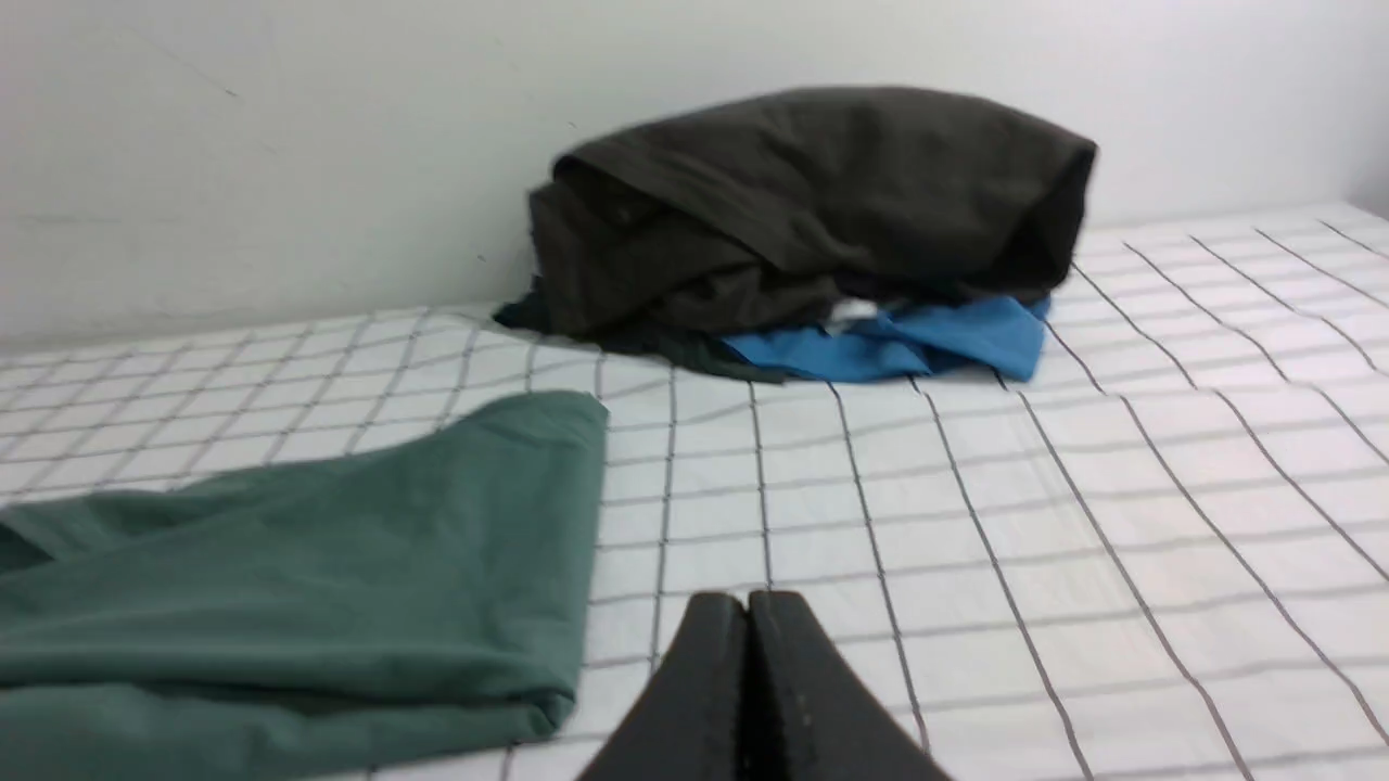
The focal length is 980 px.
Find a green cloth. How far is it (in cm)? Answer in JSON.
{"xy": [296, 619], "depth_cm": 39.8}
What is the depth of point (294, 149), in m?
0.742
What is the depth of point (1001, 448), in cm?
50.2
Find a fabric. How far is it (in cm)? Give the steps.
Location: (928, 340)
Edges: (725, 341), (1044, 339)
Span in the image = √((1044 - 725)² + (341 - 339)²) = 319 px
Real span ≈ 19.2 cm
Distance = focal length × real span / span in the image = 980 × 19.2 / 319 = 59.0 cm
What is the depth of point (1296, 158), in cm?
74.3
